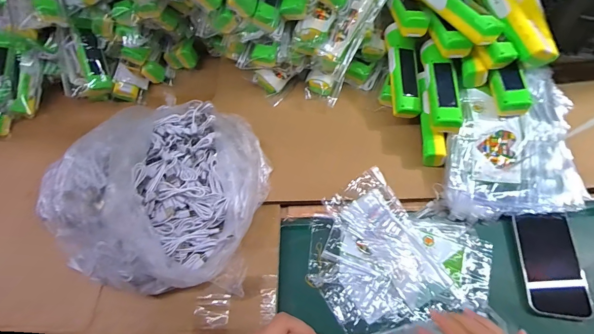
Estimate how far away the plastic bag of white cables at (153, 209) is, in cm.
47.5
